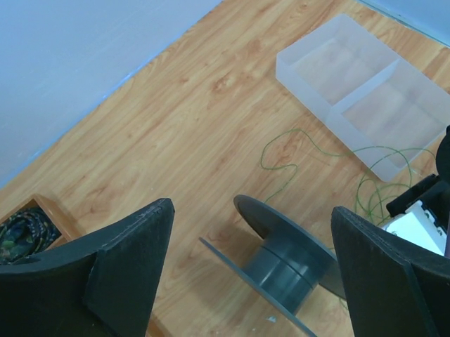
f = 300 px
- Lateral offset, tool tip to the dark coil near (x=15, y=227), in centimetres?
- 33.4 cm to the left.
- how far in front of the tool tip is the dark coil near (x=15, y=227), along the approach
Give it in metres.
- 0.121 m.
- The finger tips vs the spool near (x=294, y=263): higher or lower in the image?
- Higher.
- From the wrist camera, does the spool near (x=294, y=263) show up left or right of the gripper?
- Right.
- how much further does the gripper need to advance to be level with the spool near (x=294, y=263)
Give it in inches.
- 2.0 in.
